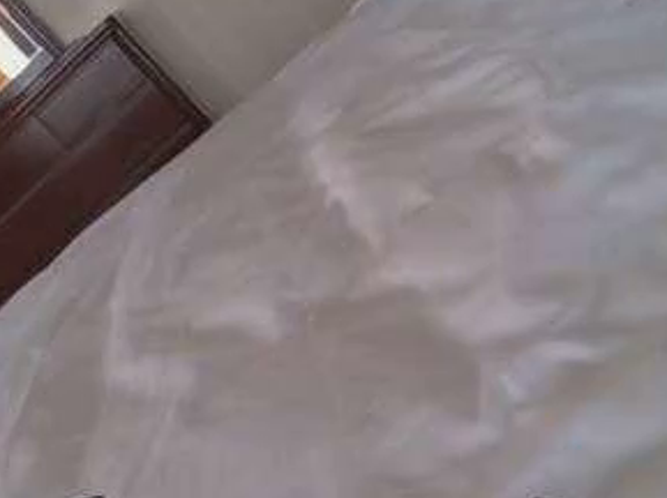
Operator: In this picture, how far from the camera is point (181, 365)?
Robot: Approx. 68.9 cm
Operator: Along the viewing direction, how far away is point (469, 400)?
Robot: Approx. 42.0 cm
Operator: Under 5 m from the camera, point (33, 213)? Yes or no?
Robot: Yes
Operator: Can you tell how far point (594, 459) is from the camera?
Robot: Approx. 34.3 cm
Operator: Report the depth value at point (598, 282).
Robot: Approx. 41.5 cm
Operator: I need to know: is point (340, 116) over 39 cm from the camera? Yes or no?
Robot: Yes
